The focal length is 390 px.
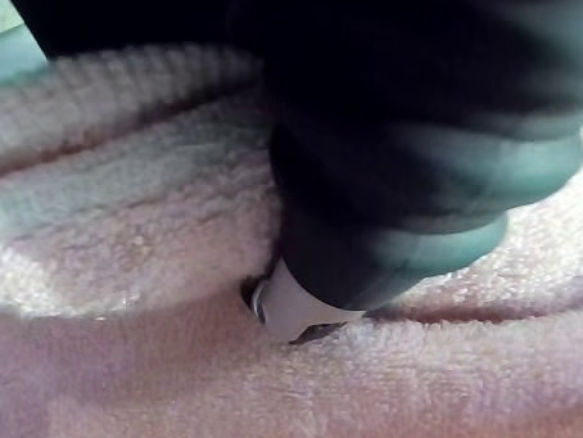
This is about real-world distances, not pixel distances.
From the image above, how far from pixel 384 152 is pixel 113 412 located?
0.380 feet

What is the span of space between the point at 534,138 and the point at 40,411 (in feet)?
0.510

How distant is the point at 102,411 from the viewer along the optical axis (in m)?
0.118

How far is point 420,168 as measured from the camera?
67mm

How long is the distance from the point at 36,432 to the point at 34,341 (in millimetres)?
32

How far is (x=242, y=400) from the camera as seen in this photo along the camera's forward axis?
11.2 cm

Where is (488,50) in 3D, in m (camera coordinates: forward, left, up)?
(0.049, -0.023, 0.020)

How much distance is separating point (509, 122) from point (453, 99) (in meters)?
0.016

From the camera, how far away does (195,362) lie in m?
0.114

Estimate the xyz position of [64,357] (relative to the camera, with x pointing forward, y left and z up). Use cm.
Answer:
(11.8, 7.3, -4.5)

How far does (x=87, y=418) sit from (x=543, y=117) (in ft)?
0.475

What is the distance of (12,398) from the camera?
121 mm

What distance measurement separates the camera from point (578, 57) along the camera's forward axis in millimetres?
59

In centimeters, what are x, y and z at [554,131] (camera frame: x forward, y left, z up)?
(7.2, -4.6, 1.5)

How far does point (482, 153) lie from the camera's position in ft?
0.229

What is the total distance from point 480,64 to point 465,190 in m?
0.030

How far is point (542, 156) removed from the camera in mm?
77

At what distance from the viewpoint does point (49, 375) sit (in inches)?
4.69
